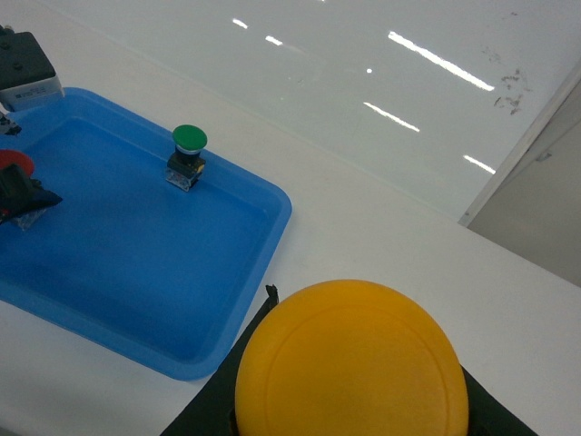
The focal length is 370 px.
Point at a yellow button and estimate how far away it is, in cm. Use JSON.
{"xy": [351, 364], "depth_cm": 6.3}
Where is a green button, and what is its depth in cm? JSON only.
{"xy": [190, 148], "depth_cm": 39.4}
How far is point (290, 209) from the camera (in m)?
0.452
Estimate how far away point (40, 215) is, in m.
0.363
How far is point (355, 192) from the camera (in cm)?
57.4
